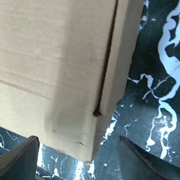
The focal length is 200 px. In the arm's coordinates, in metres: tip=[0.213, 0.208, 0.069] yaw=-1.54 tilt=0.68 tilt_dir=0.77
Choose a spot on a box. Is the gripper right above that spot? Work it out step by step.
Box: at (28, 57)
Where the gripper would land: (78, 141)
Offset right in the picture ≈ -0.037 m
Offset up in the picture ≈ 0.059 m
Picture right, in the arm's axes = (cos(yaw), sin(yaw)) = (cos(-1.54), sin(-1.54)) = (0.031, -1.000)
Picture up, in the arm's axes = (-sin(yaw), cos(yaw)) = (1.000, 0.031)
Move = offset right * picture right + offset up * picture up = -0.037 * (0.031, -1.000) + 0.059 * (1.000, 0.031) = (0.058, 0.039) m
Goal = tip + move = (0.213, 0.208) + (0.058, 0.039) = (0.271, 0.247) m
Distance to move = sqrt(0.058^2 + 0.039^2) = 0.070 m
Lined up (within 0.02 m)? 0.070 >= 0.02, so no
